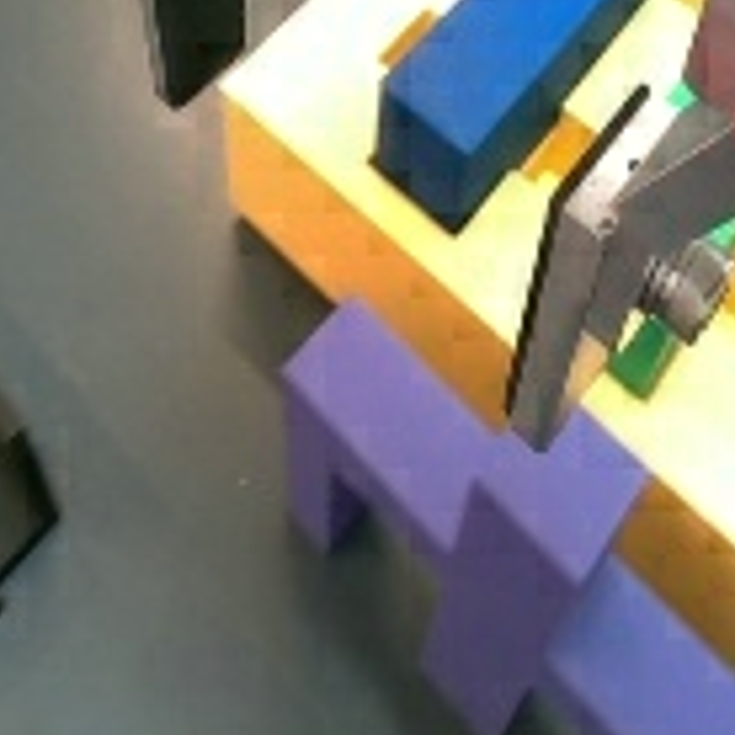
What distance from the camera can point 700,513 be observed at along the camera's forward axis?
245mm

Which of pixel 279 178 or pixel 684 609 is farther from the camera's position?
pixel 279 178

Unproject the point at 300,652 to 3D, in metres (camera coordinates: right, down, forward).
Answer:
(-0.022, 0.071, 0.275)

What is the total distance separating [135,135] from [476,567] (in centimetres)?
23.4

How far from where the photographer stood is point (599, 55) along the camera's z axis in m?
0.322

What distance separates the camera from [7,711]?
0.852ft

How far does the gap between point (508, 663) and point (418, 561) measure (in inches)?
2.69

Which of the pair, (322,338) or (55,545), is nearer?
(322,338)

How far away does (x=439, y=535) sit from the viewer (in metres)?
0.222

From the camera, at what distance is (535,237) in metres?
0.284

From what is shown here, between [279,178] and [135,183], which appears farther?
[135,183]

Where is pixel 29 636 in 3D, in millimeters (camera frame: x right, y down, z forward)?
(-113, 68, 270)

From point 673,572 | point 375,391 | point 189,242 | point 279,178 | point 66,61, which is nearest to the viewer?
point 375,391

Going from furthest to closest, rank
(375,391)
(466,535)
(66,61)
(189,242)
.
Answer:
(66,61) > (189,242) > (375,391) > (466,535)

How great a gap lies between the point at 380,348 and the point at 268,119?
9.2 centimetres

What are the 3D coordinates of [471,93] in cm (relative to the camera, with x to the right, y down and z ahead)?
(3.3, -6.6, 27.2)

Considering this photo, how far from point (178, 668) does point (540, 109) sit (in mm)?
190

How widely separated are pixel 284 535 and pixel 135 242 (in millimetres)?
119

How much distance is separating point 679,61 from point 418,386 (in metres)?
0.163

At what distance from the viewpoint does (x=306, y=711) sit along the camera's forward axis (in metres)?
0.267

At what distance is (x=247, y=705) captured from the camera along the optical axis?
0.266 meters

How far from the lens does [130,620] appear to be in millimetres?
275

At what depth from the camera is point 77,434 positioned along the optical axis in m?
0.303
